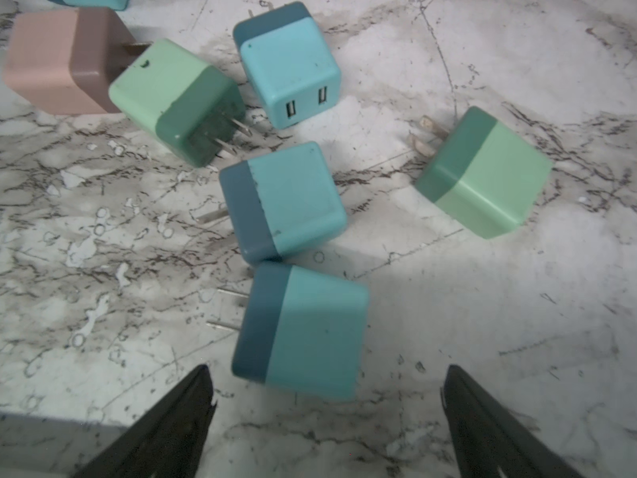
**Question:** Nudge the blue plug at (x=303, y=331) a little rightward in the picture: are the green plug at (x=176, y=104) and the blue plug at (x=303, y=331) then further apart or closer together?
**Answer:** further apart

**Question:** With the origin at the blue plug at (x=303, y=331) and x increasing to the right in the image, is the green plug at (x=176, y=104)'s x coordinate negative or positive?
**Answer:** negative

**Question:** If this photo were rotated 180 degrees, which side would the pink plug at (x=42, y=62) be on, right or left?
**Answer:** right

**Question:** If objects were handed over in order from the top of the image to the bottom, which of the blue plug at (x=303, y=331) or the pink plug at (x=42, y=62) would be handed over first?
**Answer:** the pink plug

**Question:** If the pink plug at (x=42, y=62) were pushed sideways toward the image's nearest edge, would it go left or right?
**Answer:** left

